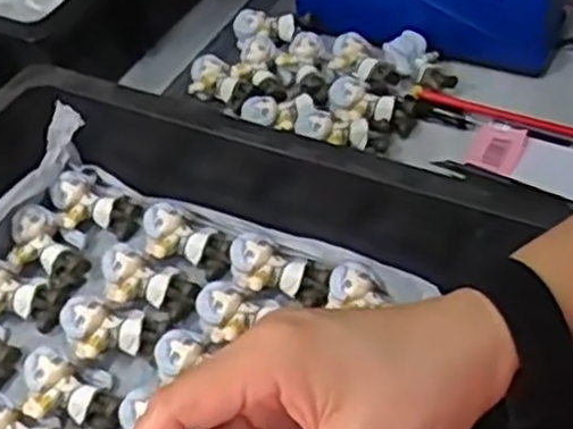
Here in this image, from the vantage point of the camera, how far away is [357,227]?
46.5 centimetres

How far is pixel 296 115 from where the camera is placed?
554 millimetres

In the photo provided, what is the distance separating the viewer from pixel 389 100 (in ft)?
1.80

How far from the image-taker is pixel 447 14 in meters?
0.56

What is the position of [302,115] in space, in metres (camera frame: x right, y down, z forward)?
(0.012, -0.068, 0.549)

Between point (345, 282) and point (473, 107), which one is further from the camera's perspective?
point (473, 107)

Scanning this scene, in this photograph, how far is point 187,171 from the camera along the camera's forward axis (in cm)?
52.3

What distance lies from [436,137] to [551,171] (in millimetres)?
85

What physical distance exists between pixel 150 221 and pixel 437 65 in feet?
0.74

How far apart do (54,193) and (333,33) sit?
0.788 feet

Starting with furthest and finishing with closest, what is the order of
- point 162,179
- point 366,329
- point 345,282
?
point 162,179 → point 345,282 → point 366,329

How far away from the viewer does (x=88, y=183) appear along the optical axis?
1.762ft

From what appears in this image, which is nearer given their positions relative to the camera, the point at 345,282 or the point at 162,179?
the point at 345,282

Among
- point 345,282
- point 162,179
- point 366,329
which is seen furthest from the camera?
point 162,179

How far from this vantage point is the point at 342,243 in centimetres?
46.8

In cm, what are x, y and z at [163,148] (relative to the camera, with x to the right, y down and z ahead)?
(-7.9, -4.3, 53.0)

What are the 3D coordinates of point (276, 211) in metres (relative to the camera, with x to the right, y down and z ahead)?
(-0.005, -0.002, 0.495)

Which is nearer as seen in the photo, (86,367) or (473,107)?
(86,367)

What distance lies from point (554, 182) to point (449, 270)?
0.09 m

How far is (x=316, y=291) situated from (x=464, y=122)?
0.16 m

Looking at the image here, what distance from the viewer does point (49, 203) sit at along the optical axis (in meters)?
0.53

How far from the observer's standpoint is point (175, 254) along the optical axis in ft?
1.67

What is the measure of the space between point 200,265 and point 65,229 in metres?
0.09
